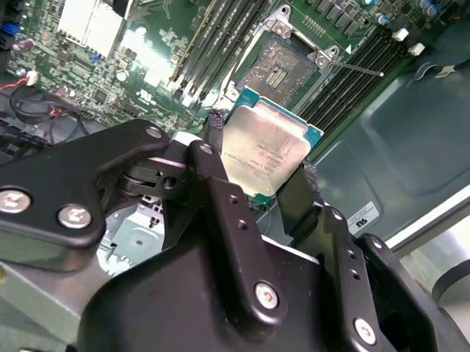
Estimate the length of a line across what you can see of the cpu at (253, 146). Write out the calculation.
True span ≈ 4.3 cm
Edges: (223, 128), (294, 171)
Span in pixels = sqrt((294 - 223)^2 + (171 - 128)^2) = 83 px
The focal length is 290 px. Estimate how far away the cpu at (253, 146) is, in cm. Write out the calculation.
Depth = focal length * true span / span in pixels = 290 * 4.3 / 83 = 15.0 cm
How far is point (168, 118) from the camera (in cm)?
30.0
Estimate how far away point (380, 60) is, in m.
0.255
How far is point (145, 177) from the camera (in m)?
0.100
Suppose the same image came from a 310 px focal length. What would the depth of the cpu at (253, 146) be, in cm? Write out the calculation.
Depth = focal length * true span / span in pixels = 310 * 4.3 / 83 = 16.1 cm
